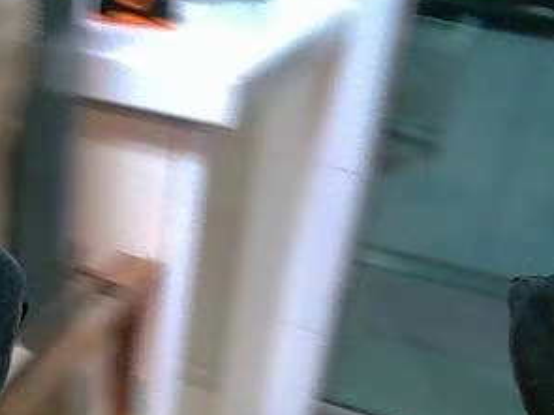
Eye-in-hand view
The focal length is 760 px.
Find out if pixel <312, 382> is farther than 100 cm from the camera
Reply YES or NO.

YES

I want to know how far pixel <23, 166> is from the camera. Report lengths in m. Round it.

around 0.41 m

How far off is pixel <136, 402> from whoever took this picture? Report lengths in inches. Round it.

around 27 in

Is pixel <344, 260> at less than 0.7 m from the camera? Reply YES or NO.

NO

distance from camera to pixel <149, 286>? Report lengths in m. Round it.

around 0.64 m

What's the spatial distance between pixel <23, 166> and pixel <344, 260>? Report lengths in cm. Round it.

around 85 cm

